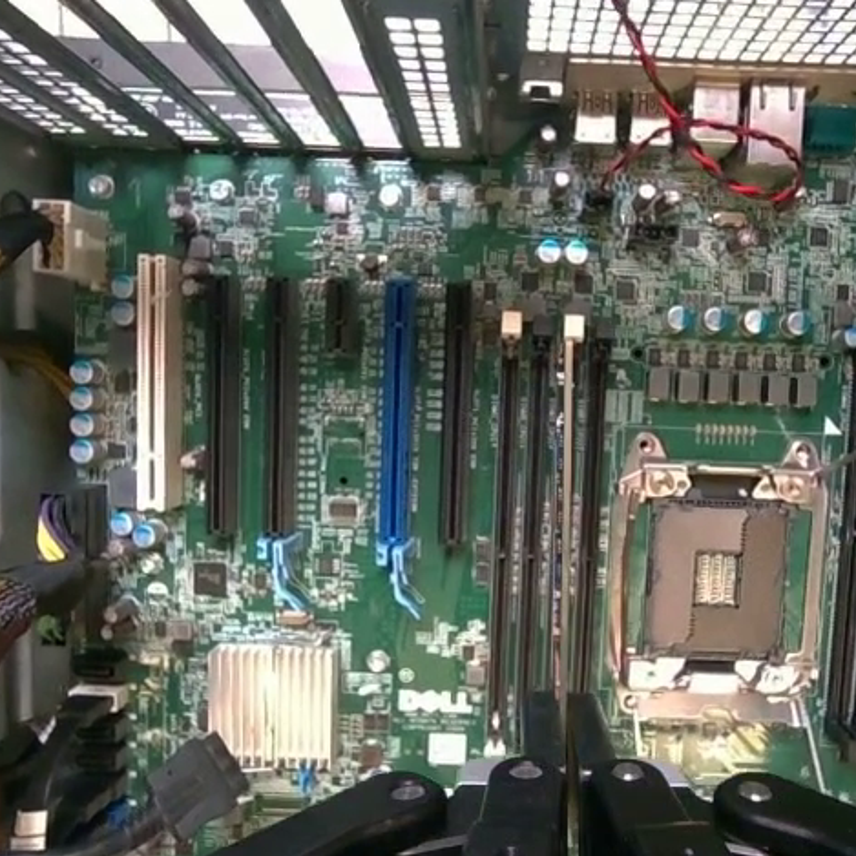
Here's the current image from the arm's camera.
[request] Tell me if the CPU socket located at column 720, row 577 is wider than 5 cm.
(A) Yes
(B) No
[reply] A
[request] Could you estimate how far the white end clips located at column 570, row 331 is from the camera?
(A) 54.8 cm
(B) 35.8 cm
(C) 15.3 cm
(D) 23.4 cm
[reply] D
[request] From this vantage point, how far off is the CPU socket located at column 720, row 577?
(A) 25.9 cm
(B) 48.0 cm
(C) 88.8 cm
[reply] A
